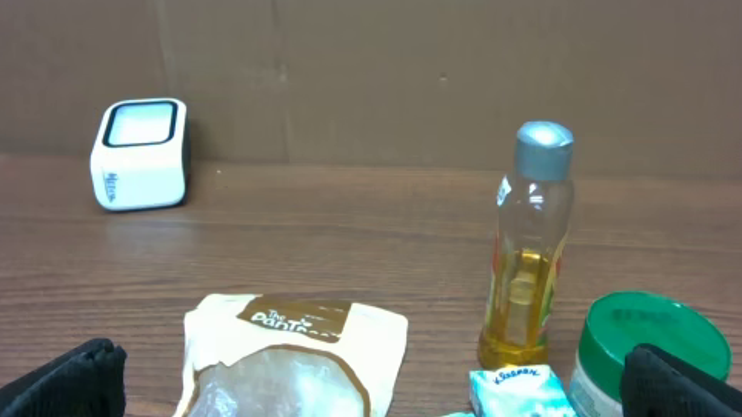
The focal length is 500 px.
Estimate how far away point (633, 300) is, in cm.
26.6
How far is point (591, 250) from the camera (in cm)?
46.2
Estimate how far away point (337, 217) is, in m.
0.52
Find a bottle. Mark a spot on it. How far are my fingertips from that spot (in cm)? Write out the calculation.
Where the fingertips would meet: at (382, 367), depth ≈ 9.5 cm
Bottle: at (536, 186), depth ≈ 27.6 cm
Forward = object depth - fingertip depth = 27.6 - 9.5 = 18.1 cm
Right of the fingertips ≈ 8.5 cm
Down from the fingertips ≈ -3.3 cm
Distance = √(forward² + right² + down²) = √(18.1² + 8.5² + (-3.3)²) = 20.3 cm
